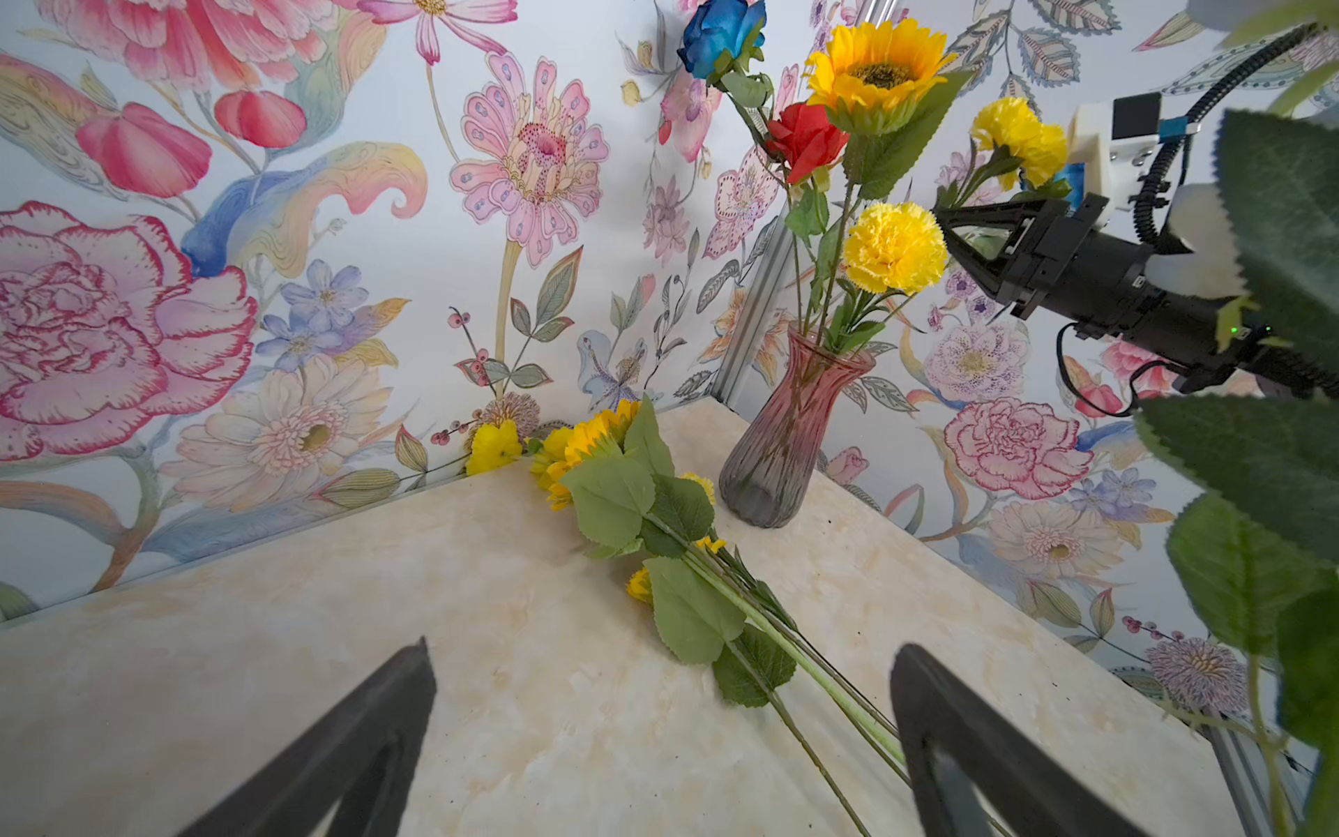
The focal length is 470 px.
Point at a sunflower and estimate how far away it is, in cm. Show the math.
Location: (876, 74)
Edge pixels: (809, 84), (938, 72)
Span in pixels = √((938 - 809)² + (84 - 72)²) = 130 px
Actual span ≈ 8.0 cm
Depth = focal length × actual span / span in pixels = 470 × 8.0 / 130 = 28.9 cm
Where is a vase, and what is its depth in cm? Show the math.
Location: (774, 457)
Edge pixels: (747, 522), (829, 352)
Span in pixels = √((829 - 747)² + (522 - 352)²) = 189 px
Actual span ≈ 20.9 cm
Depth = focal length × actual span / span in pixels = 470 × 20.9 / 189 = 52.0 cm
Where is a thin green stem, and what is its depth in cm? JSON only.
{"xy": [774, 699], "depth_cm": 35.5}
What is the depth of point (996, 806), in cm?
6.6
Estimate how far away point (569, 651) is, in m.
0.36
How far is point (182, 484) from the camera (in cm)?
31.2
